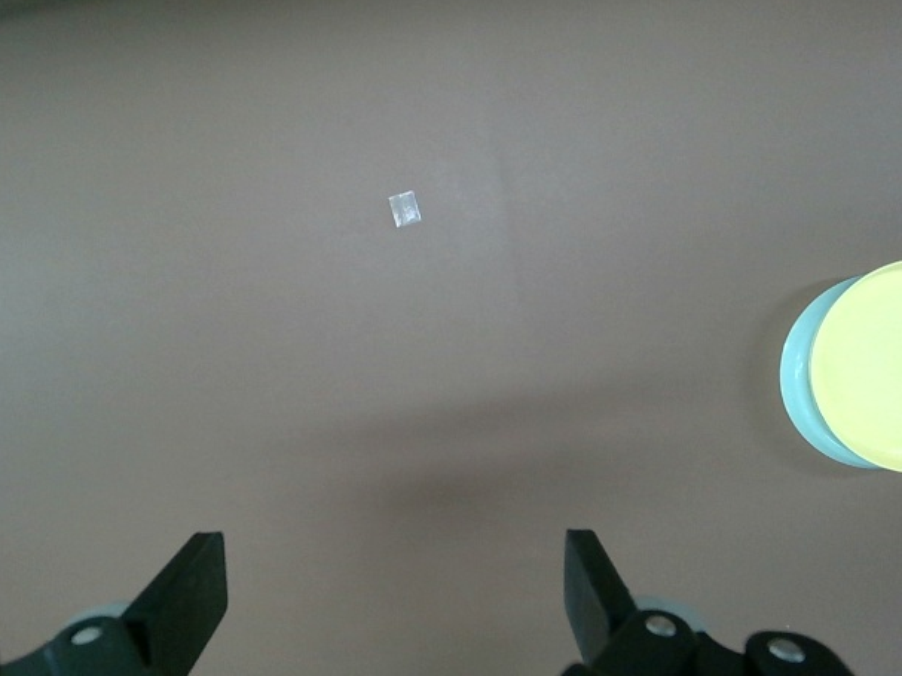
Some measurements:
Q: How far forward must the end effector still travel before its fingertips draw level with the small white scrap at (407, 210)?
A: I'd say 38.8 centimetres.
